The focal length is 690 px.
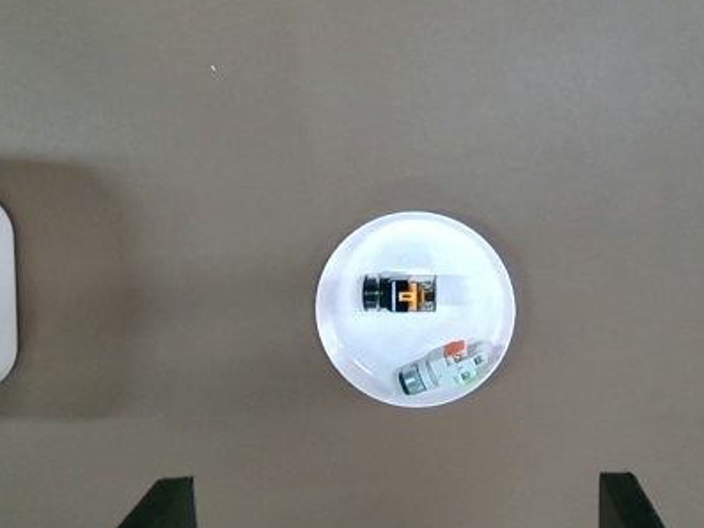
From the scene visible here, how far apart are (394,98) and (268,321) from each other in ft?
0.799

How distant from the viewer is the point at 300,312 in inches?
26.41

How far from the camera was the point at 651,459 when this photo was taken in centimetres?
63.7

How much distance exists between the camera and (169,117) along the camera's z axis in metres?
0.662

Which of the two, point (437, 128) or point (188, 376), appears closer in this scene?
point (437, 128)

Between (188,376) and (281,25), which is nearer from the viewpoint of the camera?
(281,25)

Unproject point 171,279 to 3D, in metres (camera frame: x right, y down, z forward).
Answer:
(-0.171, 0.014, 0.686)

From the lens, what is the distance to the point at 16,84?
68.0 centimetres

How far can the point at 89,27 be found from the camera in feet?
2.166

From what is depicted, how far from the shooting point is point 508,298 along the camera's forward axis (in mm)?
624

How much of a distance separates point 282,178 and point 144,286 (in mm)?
172

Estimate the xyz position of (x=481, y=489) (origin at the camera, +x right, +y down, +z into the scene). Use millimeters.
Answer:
(127, 222, 669)

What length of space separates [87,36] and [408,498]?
1.757 feet

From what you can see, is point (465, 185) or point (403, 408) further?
point (403, 408)

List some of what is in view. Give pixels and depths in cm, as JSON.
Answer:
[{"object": "switch", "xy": [403, 293], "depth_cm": 63.7}]

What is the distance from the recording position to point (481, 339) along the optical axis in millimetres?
639

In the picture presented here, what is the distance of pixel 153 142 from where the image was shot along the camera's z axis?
0.668 meters

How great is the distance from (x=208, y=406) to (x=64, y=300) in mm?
173
